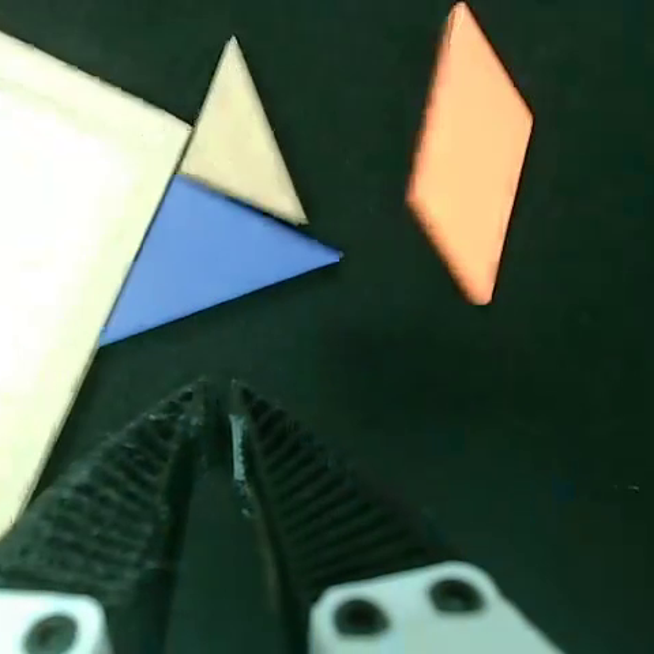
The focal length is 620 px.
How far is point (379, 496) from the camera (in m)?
0.10
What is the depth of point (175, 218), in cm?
15.9
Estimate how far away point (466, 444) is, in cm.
18.0
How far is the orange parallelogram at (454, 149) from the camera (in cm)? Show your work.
Real span ≈ 2.9 cm
Opposite edges: (417, 141), (522, 166)
Span in the image = √((522 − 417)² + (166 − 141)²) = 108 px
Distance = focal length × real span ÷ span in the image = 620 × 2.9 ÷ 108 = 16.6 cm
